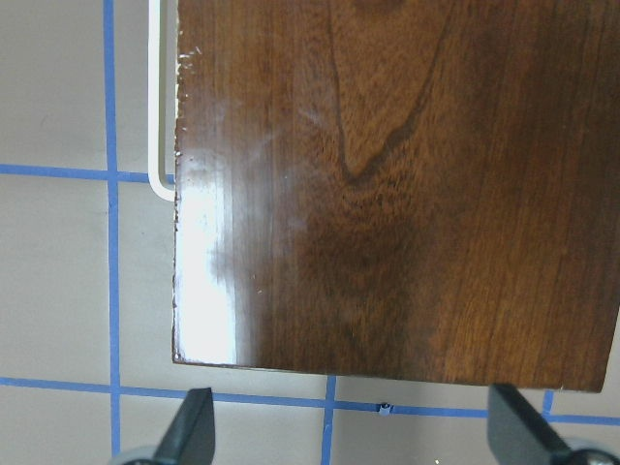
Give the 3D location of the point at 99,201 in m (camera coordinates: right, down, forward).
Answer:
(-0.229, -0.032, 0.473)

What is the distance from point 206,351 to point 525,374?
7.36 inches

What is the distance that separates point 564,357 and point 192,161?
23.9cm

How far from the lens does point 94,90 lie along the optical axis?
1.479 ft

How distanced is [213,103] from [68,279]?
0.354 meters

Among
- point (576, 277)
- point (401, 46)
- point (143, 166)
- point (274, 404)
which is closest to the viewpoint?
point (401, 46)

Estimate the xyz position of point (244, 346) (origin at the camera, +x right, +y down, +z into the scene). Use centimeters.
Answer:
(-4.3, 6.7, 26.3)

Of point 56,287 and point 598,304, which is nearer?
point 598,304

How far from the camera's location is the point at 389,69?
0.235 meters

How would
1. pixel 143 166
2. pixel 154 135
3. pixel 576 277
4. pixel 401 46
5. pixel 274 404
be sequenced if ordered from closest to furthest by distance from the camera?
1. pixel 401 46
2. pixel 576 277
3. pixel 154 135
4. pixel 143 166
5. pixel 274 404

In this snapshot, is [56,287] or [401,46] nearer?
[401,46]

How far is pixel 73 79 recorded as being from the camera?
1.473 feet

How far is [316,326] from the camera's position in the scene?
0.260 metres

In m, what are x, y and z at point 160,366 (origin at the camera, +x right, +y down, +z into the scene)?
(-0.179, 0.153, 0.513)

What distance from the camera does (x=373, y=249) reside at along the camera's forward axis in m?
0.251

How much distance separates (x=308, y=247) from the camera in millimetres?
251

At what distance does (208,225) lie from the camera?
250mm

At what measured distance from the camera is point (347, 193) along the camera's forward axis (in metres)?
0.246

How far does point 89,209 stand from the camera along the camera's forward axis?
0.475m

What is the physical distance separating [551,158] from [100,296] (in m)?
0.457

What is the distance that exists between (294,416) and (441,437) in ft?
0.570

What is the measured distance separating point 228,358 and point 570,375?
0.201 m
